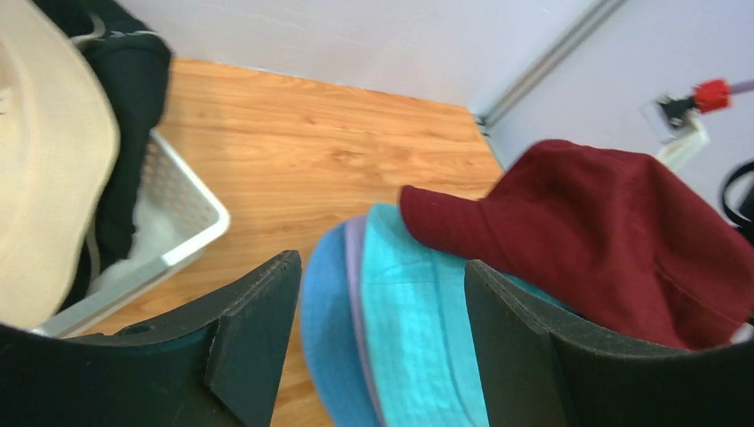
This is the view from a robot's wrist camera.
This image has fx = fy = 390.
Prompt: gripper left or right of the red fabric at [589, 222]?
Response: left

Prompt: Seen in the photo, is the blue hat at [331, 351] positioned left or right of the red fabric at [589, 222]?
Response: left

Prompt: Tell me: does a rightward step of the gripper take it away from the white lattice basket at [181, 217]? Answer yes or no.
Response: Yes

